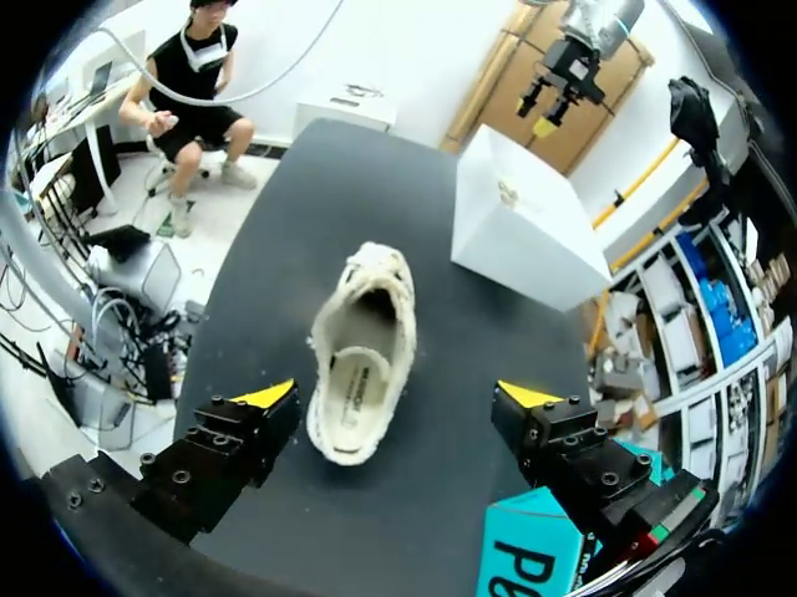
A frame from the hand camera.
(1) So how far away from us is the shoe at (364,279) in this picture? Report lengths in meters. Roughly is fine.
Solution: 0.26
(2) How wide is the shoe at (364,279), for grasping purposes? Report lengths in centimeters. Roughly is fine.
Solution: 9
